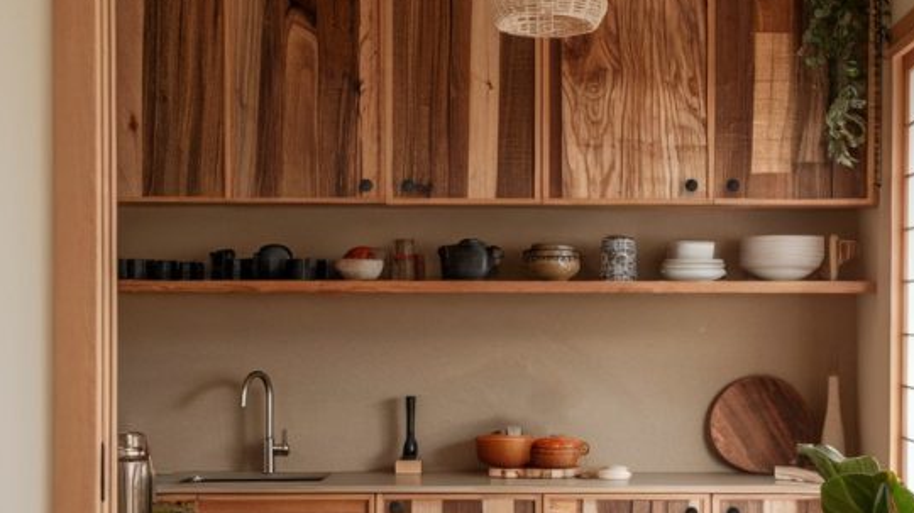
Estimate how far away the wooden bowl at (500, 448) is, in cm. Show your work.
Edges: (475, 451), (531, 451)
True size ≈ 19.0 cm
Size in pixels = 531 - 475 = 56 px
Focal length ≈ 1480 px
Depth = focal length × true size / size in pixels = 1480 × 19.0 / 56 = 502.1 cm
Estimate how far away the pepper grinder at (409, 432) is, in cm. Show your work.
Edges: (408, 394), (407, 476)
True size ≈ 29.2 cm
Size in pixels = √((408 - 407)² + (476 - 394)²) = 82 px
Depth = focal length × true size / size in pixels = 1480 × 29.2 / 82 = 527.0 cm
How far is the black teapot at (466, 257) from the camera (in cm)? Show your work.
Edges: (437, 257), (502, 257)
True size ≈ 22.2 cm
Size in pixels = 502 - 437 = 65 px
Depth = focal length × true size / size in pixels = 1480 × 22.2 / 65 = 505.5 cm
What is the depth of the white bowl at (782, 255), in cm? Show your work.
Edges: (740, 258), (824, 258)
True size ≈ 28.9 cm
Size in pixels = 824 - 740 = 84 px
Depth = focal length × true size / size in pixels = 1480 × 28.9 / 84 = 509.2 cm
